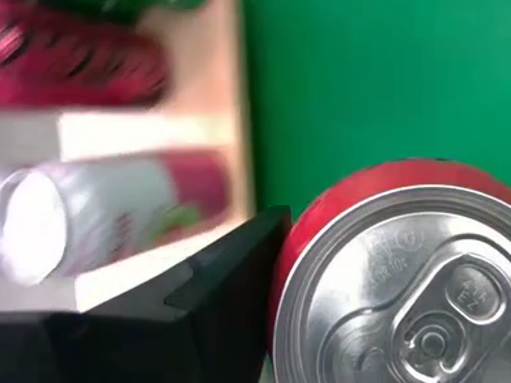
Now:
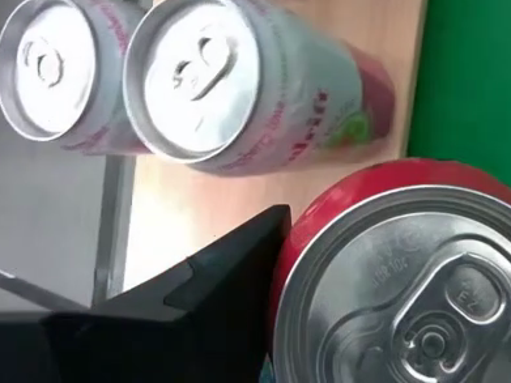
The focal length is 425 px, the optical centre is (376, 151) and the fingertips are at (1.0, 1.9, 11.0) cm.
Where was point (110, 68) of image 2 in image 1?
out of view
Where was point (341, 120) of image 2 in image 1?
[157, 219]
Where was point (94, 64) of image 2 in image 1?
out of view
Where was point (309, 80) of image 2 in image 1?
[107, 211]
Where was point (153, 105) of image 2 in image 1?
[11, 247]
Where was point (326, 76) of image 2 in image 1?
[127, 200]
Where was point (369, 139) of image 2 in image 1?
[201, 218]
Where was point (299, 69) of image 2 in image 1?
[97, 207]
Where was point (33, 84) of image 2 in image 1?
out of view
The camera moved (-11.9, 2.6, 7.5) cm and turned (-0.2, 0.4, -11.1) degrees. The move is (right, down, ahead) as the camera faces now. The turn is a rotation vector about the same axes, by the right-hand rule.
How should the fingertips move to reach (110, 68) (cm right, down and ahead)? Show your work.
Same point in image 1: out of view, so can't triangulate
Estimated depth ≈ 14.8 cm
Right of the camera = (x - centre x) × depth / focal length = (110 - 376) × 14.8 / 425 = -9.3 cm
Down from the camera = (y - centre y) × depth / focal length = (68 - 151) × 14.8 / 425 = -2.9 cm
Offset = (right, down, depth) - fingertips = (-9.3, -2.9, 14.8) - (1.0, 1.9, 11.0) = (-10.3, -4.8, 3.8) cm
Would the fingertips close on that exact spot? no
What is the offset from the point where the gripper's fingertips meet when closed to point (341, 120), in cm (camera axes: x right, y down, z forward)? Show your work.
Same point in image 1: (157, 219)
Lens distortion: small
Without the rotation = (157, 219) rotated by (0.2, -0.4, 11.1) degrees = (144, 174)
Disparity in x = 144 - 341 = -197 px
Pixels from centre = 144 - 376 = -232 px
Depth = (focal length × move right - pixels from centre × move ahead) / disparity = (425 × (-11.9) - (-232) × 7.5) / (-197) = (-5057.5 - (-1740)) / (-197) = -3317.5 / (-197) = 16.8 cm
Right of the camera = (x - centre x) × depth / focal length = (341 - 376) × 16.8 / 425 = -1.4 cm
Down from the camera = (y - centre y) × depth / focal length = (120 - 151) × 16.8 / 425 = -1.2 cm
Offset = (right, down, depth) - fingertips = (-1.4, -1.2, 16.8) - (1.0, 1.9, 11.0) = (-2.4, -3.1, 5.8) cm
Would the fingertips close on that exact spot? no
